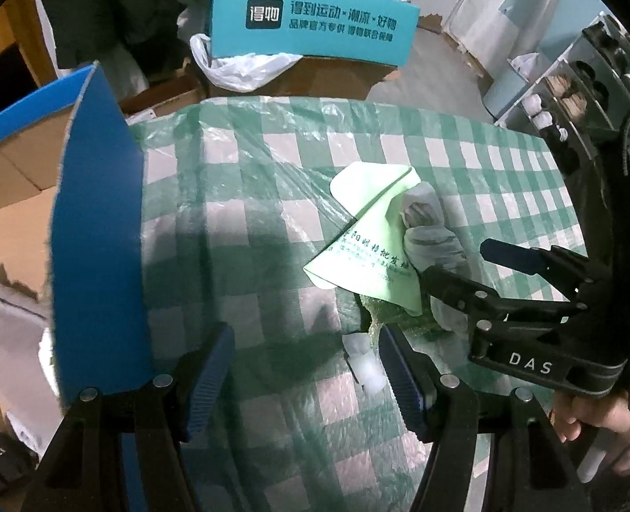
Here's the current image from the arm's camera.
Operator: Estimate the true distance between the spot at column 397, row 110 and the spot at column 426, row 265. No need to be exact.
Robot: 18 centimeters
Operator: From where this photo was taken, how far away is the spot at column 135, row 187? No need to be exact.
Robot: 17 centimeters
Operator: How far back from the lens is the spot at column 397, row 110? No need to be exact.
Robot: 25 centimeters
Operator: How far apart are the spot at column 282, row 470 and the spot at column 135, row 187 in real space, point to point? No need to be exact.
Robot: 23 centimeters
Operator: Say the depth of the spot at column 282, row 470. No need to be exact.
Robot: 15 centimeters
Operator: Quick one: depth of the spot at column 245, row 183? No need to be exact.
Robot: 20 centimeters
